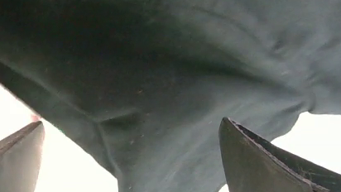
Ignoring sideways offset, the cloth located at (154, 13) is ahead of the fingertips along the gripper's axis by 3.4 centimeters.
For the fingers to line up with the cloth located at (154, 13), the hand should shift 1.1 centimeters right.
